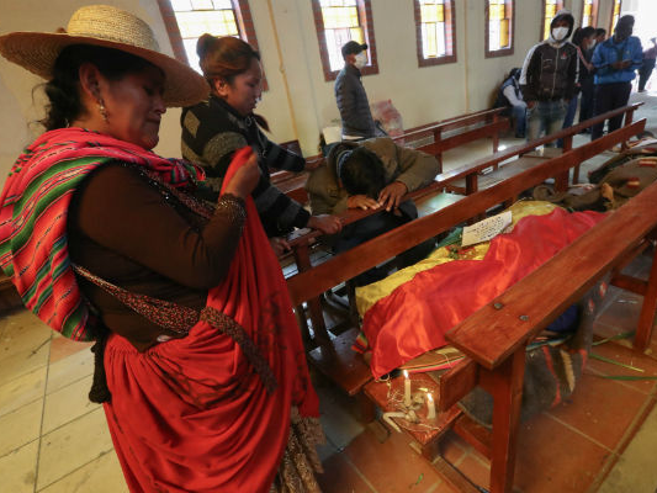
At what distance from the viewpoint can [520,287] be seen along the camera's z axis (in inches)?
38.1

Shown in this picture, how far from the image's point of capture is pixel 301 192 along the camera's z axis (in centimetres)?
267

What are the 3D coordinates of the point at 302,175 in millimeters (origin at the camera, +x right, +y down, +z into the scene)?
(-227, -644, 3288)

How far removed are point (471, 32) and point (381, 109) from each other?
2.99m

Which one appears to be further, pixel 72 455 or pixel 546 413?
pixel 72 455

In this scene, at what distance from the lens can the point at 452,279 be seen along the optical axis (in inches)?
57.0

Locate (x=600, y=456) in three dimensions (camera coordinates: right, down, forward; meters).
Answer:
(1.08, 0.83, 1.36)

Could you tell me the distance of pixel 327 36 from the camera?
5734 millimetres

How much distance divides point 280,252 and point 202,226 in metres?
0.73

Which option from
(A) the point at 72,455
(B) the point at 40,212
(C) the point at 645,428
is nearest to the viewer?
(B) the point at 40,212

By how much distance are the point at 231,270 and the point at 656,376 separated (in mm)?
2022

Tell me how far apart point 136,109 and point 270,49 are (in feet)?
16.4

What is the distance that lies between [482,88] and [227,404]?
9.13m

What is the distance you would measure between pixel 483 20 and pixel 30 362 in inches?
363

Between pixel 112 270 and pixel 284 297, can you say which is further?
pixel 284 297

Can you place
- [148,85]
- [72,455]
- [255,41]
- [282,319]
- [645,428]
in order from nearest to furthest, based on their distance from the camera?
1. [148,85]
2. [282,319]
3. [645,428]
4. [72,455]
5. [255,41]

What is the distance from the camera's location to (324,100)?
233 inches

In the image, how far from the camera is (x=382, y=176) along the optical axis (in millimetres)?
2041

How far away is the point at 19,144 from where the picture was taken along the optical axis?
13.2ft

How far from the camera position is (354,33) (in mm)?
6034

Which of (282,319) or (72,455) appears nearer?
(282,319)

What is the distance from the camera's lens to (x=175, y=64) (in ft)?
3.08

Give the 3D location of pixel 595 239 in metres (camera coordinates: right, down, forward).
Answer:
(0.89, -0.02, 1.14)
